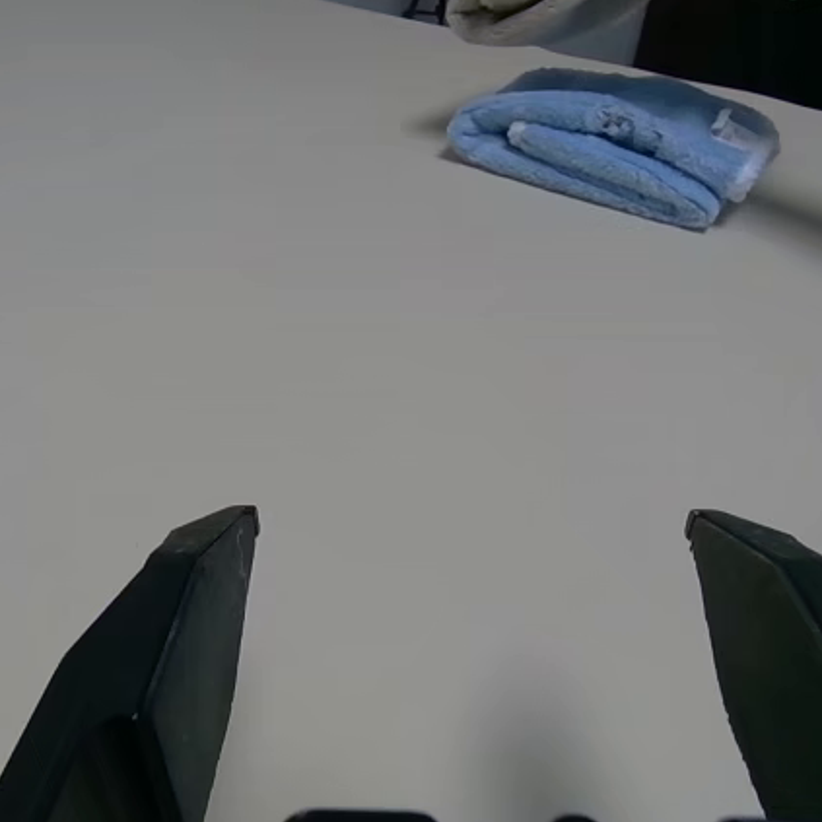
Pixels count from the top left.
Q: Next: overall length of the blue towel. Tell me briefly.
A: Roughly 172 mm.
